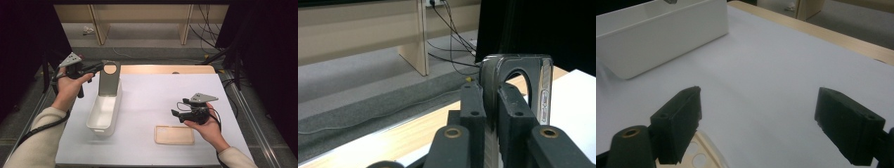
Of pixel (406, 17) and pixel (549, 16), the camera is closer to pixel (549, 16).
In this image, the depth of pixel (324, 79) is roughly 1.92 m.
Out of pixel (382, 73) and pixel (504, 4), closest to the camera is pixel (504, 4).
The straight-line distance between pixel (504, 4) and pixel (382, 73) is 1.20 m.
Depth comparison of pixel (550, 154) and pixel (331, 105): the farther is pixel (331, 105).
